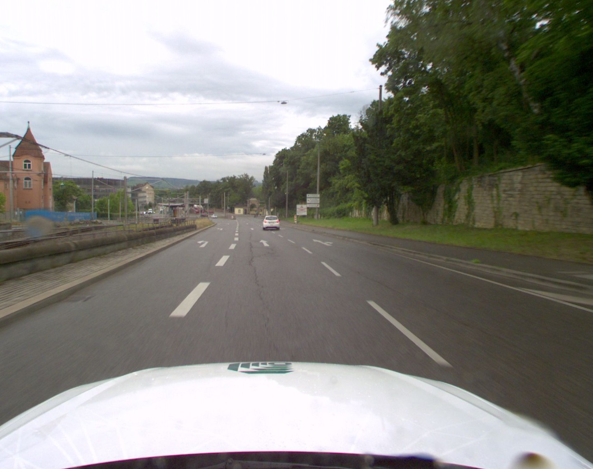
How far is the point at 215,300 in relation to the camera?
691 centimetres

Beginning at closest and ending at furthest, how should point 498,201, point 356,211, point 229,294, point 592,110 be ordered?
point 229,294, point 592,110, point 498,201, point 356,211

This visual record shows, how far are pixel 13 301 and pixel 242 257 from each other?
827cm

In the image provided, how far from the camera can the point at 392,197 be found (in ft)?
102

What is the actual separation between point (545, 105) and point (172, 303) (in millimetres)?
13222

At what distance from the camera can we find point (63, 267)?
967 cm

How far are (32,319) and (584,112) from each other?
13.9 meters

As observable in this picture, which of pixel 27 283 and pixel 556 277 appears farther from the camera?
pixel 556 277

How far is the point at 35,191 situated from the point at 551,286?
8809 cm

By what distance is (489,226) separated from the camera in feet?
73.0

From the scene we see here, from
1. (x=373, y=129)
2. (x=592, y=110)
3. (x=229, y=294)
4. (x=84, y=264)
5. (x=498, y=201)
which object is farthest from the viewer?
(x=373, y=129)

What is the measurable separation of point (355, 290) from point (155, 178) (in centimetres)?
4509

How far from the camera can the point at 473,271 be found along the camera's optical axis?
10.7 m

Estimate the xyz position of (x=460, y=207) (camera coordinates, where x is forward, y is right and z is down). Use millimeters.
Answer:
(25841, 10085, -1740)

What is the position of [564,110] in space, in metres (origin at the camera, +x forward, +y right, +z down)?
(12.18, 7.71, -3.59)

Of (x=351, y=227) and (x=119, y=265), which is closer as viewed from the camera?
(x=119, y=265)

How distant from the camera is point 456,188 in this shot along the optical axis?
26076 millimetres

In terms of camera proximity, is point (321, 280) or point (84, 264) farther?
point (84, 264)

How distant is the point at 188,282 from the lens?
8.59 meters

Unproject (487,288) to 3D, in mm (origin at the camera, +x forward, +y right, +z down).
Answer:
(8261, 3697, 1033)

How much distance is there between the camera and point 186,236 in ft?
80.4

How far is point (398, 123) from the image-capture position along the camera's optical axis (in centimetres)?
2587

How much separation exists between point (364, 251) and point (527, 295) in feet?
27.2
